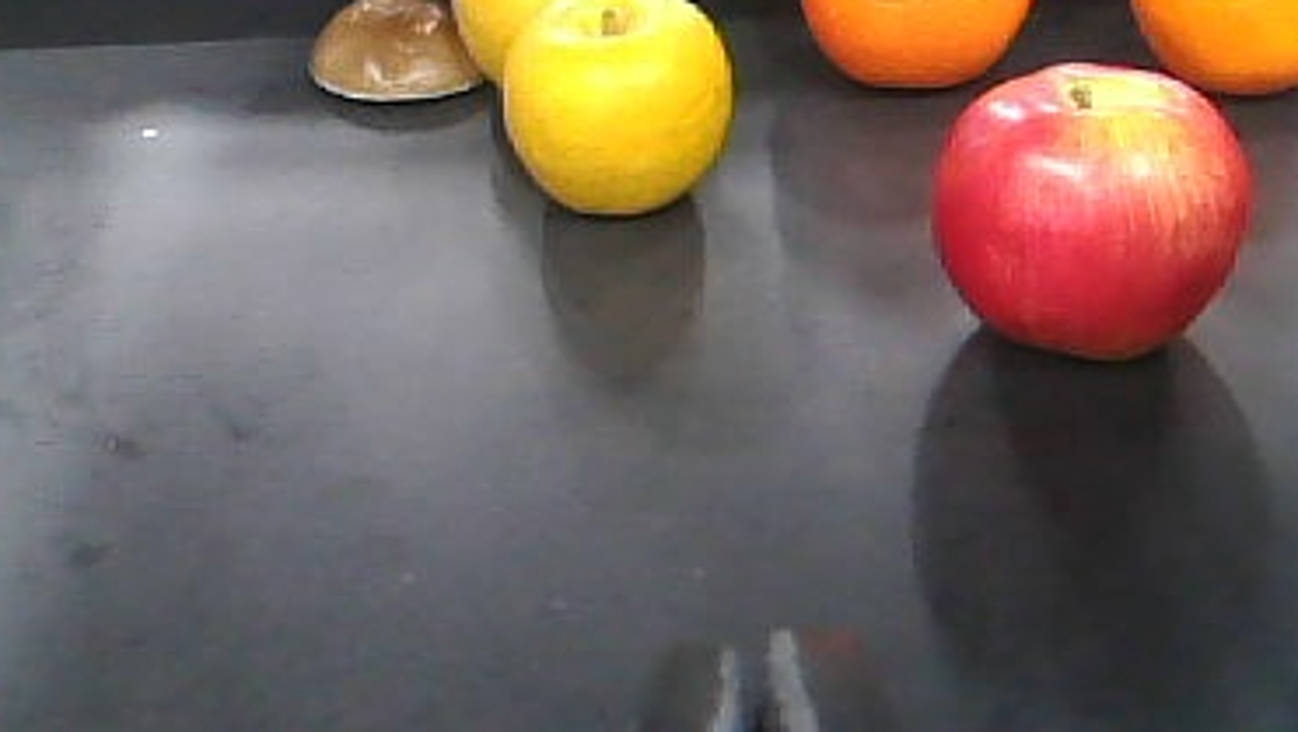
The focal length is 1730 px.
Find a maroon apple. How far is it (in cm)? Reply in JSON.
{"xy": [1089, 190], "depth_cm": 48.8}
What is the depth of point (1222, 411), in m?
0.512
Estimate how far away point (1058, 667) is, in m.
0.431
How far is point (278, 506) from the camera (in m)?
0.493
